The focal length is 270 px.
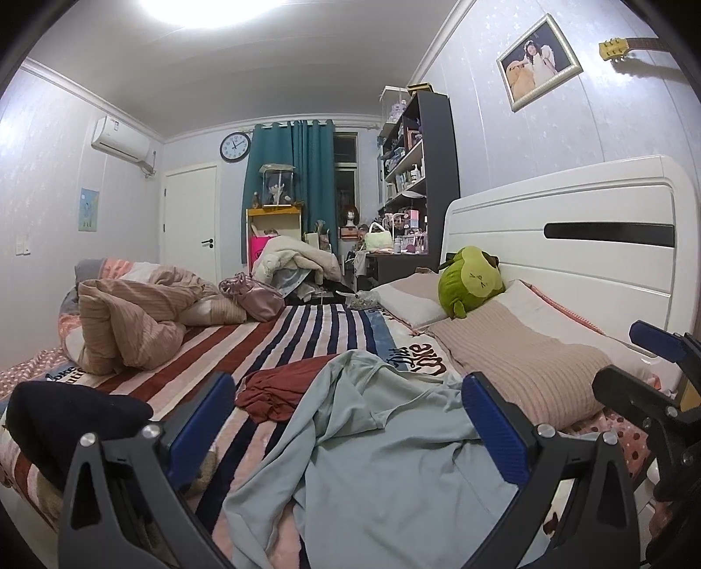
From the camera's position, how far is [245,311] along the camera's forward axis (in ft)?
3.81

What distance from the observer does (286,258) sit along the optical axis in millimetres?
1929

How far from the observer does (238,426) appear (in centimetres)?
44.1

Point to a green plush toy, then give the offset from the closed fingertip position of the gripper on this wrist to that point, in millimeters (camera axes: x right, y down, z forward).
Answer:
[471,280], offset (431, -87, 755)

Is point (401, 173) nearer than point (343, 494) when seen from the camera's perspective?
No

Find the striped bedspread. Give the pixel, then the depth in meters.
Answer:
(281, 333), 1.056 meters

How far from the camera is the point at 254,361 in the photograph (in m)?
0.76

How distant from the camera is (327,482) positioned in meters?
0.30

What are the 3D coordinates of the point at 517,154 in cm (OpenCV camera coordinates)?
(82.0, -69.1, 99.4)

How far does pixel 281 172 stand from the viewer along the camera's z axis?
9.265ft

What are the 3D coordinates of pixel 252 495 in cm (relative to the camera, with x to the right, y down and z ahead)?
(-12.6, 25.6, 25.6)

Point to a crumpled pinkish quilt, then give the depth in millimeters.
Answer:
(132, 315), 562 millimeters

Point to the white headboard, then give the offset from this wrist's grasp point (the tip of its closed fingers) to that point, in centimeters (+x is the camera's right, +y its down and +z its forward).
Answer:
(570,228), offset (72.5, -25.7, 51.3)

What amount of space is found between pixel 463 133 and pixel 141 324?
2.00 metres

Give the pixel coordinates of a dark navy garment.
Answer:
(70, 420)

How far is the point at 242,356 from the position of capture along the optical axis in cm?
79.3

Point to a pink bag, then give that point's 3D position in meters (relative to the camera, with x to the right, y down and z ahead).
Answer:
[254,296], at (-0.424, 0.002, 1.143)

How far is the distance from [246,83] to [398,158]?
1847 millimetres

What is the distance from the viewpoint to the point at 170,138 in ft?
8.79

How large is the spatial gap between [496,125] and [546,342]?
1.23 meters

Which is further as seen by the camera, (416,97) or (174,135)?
(174,135)

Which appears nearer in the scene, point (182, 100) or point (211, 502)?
point (211, 502)

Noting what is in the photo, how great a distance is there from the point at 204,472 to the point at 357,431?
0.876ft
